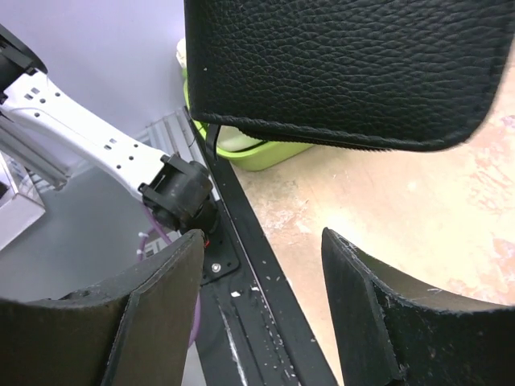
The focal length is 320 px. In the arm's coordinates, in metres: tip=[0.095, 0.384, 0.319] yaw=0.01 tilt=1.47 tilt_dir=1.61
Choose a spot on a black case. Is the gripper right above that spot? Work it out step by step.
Black case: at (397, 74)
Going straight down, the gripper lands at: (322, 343)
Offset right in the image ≈ 0.059 m
Offset up in the image ≈ 0.012 m
Image right, in the arm's axes = (cos(yaw), sin(yaw)) = (cos(0.01), sin(0.01)) = (1.000, 0.010)
Image up, in the arm's axes = (-sin(yaw), cos(yaw)) = (-0.010, 1.000)
Move = offset right × image right + offset up × image up = 0.059 × (1.000, 0.010) + 0.012 × (-0.010, 1.000) = (0.059, 0.013) m
Goal = tip + move = (0.095, 0.384) + (0.059, 0.013) = (0.154, 0.397) m
Distance to move = √(0.059² + 0.013²) = 0.060 m
Lined up (within 0.02 m)? 0.060 ≥ 0.02, so no
